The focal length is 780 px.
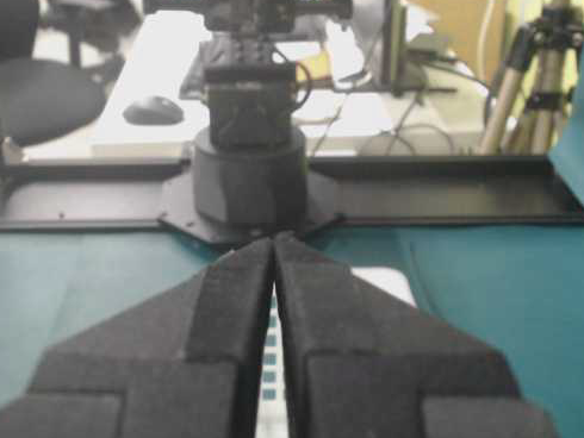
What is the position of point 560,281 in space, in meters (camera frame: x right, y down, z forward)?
(0.253, 0.059, 0.742)

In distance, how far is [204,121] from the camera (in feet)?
3.79

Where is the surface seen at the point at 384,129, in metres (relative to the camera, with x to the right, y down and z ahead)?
(0.134, -0.131, 1.143)

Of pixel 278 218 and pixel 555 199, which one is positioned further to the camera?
pixel 555 199

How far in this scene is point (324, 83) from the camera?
1288 millimetres

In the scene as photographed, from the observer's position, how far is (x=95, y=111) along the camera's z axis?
180.7 cm

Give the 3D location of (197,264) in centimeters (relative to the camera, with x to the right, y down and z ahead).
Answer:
(-9.1, 4.4, 74.3)

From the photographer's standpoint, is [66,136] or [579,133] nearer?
[579,133]

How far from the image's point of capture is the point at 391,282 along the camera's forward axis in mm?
508

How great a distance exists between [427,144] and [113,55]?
74.40 inches

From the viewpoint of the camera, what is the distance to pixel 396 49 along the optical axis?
4.381 feet

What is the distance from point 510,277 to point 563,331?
88 mm

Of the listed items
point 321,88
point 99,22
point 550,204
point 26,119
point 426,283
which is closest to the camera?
point 426,283

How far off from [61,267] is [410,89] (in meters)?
0.77

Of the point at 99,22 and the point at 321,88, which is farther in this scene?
the point at 99,22

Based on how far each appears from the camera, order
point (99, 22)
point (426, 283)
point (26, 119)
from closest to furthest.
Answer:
point (426, 283) < point (26, 119) < point (99, 22)

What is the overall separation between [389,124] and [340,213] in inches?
15.38

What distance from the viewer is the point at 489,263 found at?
767 millimetres

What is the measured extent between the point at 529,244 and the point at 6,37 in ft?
5.37

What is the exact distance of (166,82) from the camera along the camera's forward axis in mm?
1290

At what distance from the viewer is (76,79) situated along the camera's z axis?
1.98 metres

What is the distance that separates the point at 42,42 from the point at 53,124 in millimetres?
569

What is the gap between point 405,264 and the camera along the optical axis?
75.9 centimetres
